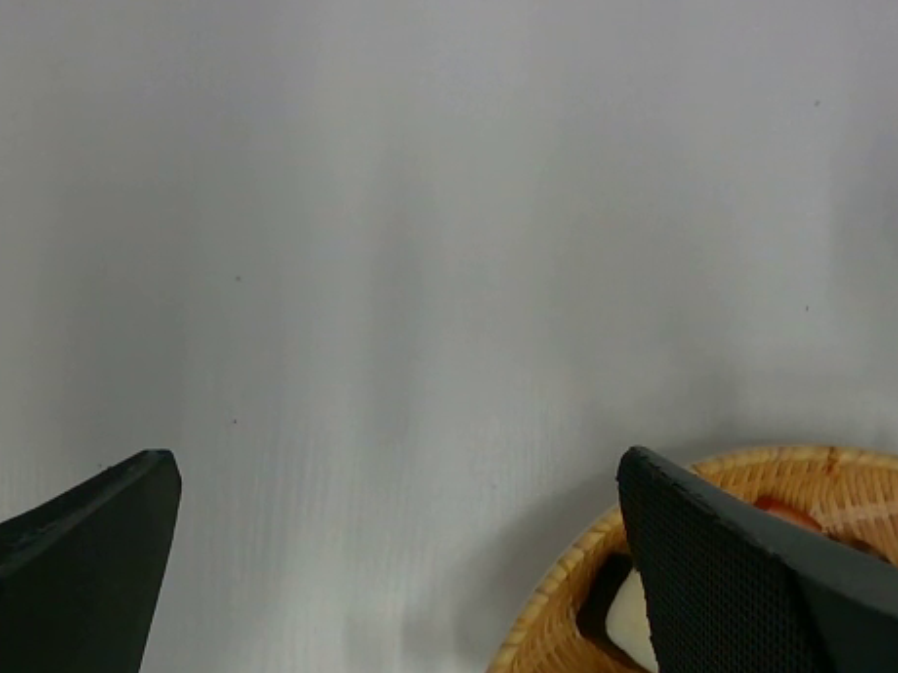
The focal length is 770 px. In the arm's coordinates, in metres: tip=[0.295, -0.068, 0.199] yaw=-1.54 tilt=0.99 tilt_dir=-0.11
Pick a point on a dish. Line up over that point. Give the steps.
Dish: at (533, 672)
Going straight down, the gripper lands at: (311, 456)
Error right in the image ≈ 0.088 m
Error up in the image ≈ -0.088 m
Image right, in the arm's axes = (cos(yaw), sin(yaw)) = (cos(-1.54), sin(-1.54)) = (0.031, -1.000)
Image up, in the arm's axes = (-sin(yaw), cos(yaw)) = (1.000, 0.031)
Move = error right * image right + error up * image up = 0.088 * (0.031, -1.000) + (-0.088) * (1.000, 0.031) = (-0.085, -0.091) m
Target = tip + move = (0.295, -0.068) + (-0.085, -0.091) = (0.210, -0.159) m
Distance to move = sqrt((-0.085)^2 + (-0.091)^2) = 0.125 m
Lined up to begin with (within 0.02 m)? 0.125 >= 0.02, so no
